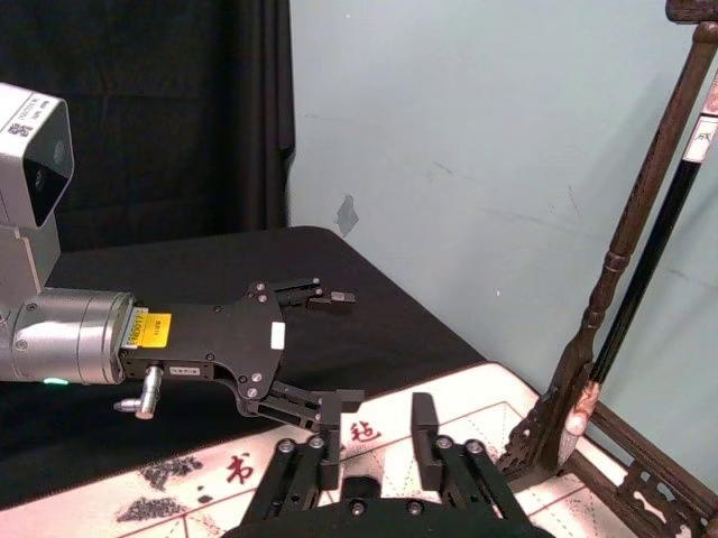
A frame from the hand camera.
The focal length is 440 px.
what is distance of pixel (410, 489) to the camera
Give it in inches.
13.4 in
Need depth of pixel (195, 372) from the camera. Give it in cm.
26.7 cm
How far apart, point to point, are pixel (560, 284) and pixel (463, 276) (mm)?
129 mm
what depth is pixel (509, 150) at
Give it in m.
0.439 m
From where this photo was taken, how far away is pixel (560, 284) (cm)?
41.3 cm
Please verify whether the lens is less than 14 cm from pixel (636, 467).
No
